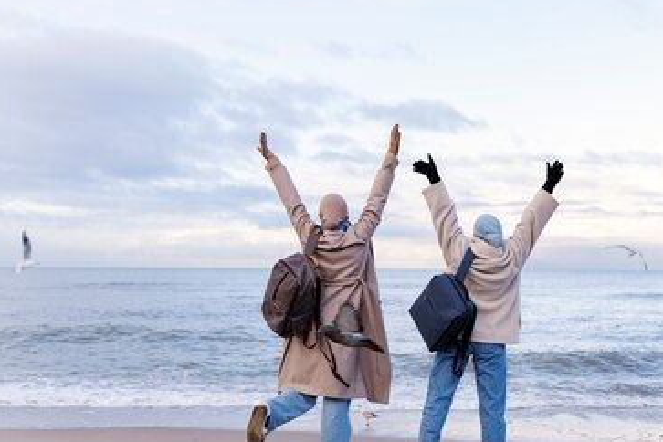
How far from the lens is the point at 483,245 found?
6145mm

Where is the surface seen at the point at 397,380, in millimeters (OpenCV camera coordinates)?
(1063, 2580, 16163)

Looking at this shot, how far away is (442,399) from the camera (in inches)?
243

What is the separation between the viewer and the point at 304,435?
30.9 ft

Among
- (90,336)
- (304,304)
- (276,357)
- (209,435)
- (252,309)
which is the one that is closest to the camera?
(304,304)

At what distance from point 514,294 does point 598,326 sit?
94.1 ft

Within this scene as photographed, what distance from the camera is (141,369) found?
1832cm

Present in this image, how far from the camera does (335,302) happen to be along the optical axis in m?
6.09

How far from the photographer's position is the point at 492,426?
20.2 feet

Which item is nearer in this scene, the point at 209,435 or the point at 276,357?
the point at 209,435

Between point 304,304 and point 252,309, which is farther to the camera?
point 252,309

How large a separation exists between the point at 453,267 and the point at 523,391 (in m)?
9.02

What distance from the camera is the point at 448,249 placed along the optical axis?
618 centimetres

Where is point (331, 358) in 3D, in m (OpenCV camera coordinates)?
(0.00, 0.83, 6.05)

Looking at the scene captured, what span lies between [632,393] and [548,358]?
496 centimetres

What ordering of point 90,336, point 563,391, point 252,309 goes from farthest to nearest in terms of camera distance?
point 252,309 > point 90,336 > point 563,391

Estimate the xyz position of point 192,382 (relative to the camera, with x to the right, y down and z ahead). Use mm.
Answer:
(-2213, 2596, 16381)

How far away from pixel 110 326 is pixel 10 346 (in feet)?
19.5

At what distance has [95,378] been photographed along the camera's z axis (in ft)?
54.9

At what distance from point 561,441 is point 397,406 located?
3588mm

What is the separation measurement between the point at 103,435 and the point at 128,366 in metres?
9.35

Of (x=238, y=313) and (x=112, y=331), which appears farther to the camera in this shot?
(x=238, y=313)

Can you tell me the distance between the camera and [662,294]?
74.6 metres
